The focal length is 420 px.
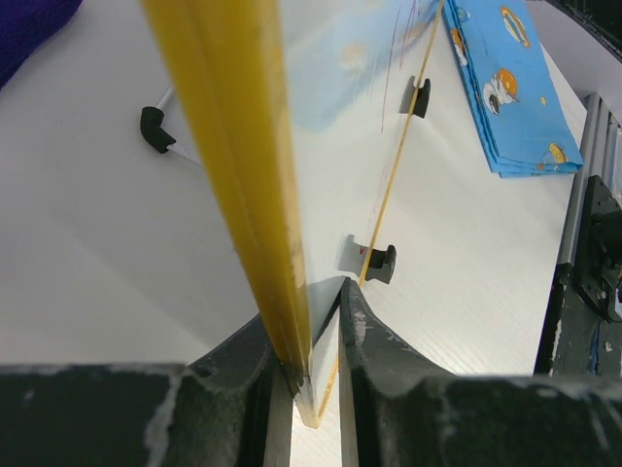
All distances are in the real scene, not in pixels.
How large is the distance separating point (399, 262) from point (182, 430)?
0.28 meters

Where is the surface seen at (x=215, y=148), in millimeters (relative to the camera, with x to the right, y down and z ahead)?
(-12, -11, 55)

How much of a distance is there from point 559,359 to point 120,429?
1.456 ft

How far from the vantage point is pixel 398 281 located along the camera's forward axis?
0.30 meters

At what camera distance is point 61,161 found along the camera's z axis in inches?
7.83

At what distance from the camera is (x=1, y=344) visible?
16.7 cm

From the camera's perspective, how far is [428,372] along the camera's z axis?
71 millimetres

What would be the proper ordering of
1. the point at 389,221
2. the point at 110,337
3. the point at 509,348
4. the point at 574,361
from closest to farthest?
the point at 110,337
the point at 389,221
the point at 509,348
the point at 574,361

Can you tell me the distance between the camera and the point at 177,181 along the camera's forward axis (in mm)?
229

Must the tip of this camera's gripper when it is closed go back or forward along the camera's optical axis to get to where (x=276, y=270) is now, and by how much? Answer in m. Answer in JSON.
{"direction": "back", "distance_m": 0.078}

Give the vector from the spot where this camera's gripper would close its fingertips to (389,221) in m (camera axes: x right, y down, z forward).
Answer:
(0.057, -0.028, 0.161)

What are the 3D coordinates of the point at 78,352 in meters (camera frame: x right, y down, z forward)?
(-0.100, 0.051, 0.181)

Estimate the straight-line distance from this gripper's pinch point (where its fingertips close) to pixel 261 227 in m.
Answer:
0.09

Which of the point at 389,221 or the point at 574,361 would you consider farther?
the point at 574,361

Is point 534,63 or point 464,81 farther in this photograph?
point 534,63

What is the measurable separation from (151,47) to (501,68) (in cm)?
38.5

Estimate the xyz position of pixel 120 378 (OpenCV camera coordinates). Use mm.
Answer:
(-15, 11, 33)

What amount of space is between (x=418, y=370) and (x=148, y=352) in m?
0.16

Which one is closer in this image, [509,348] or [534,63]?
[509,348]

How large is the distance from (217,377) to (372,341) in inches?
1.39

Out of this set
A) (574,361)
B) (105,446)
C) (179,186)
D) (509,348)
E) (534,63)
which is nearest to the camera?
(105,446)

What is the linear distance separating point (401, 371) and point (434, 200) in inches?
11.55

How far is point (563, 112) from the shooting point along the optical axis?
0.55m

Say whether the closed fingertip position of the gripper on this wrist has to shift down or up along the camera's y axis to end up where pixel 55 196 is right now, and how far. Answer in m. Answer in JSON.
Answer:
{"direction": "up", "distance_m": 0.036}

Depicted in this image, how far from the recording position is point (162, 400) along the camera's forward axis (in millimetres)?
32

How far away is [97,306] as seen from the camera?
19.0 centimetres

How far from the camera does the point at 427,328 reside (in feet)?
0.99
